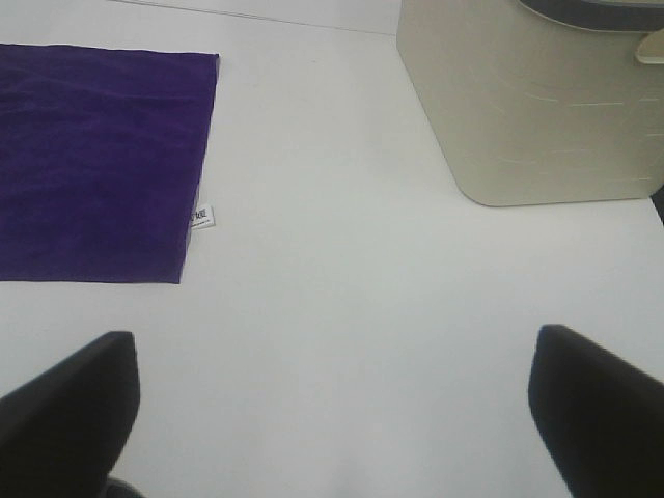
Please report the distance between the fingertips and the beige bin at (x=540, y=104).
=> About 0.336 m
